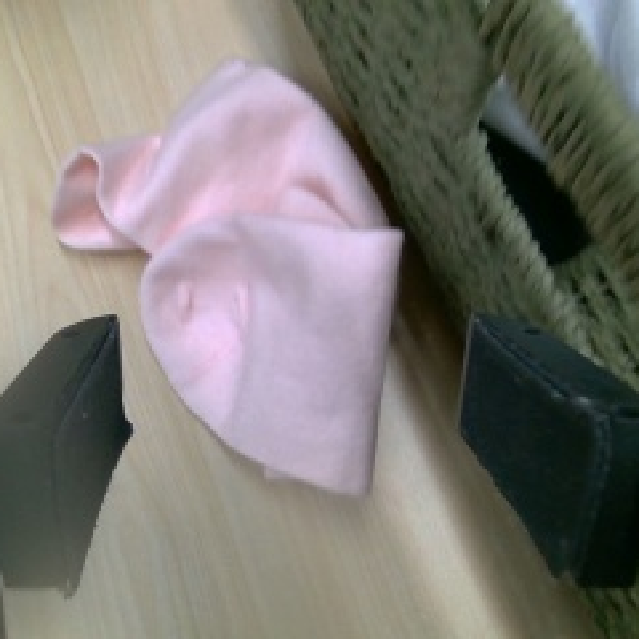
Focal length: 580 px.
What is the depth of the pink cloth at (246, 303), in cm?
20.6
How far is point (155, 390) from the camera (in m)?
0.215
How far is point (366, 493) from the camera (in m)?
0.178
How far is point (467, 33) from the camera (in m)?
0.116
